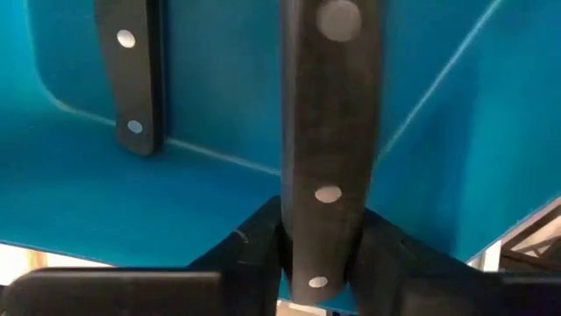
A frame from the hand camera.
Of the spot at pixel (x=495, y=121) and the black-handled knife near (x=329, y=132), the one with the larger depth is the spot at pixel (x=495, y=121).
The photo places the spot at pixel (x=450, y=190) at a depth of 10.5 cm.
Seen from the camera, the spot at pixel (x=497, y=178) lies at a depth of 8.9 cm.
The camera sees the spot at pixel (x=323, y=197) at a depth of 6.6 cm.
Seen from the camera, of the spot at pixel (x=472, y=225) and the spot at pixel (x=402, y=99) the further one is the spot at pixel (x=402, y=99).
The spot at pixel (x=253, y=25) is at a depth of 11.0 cm.
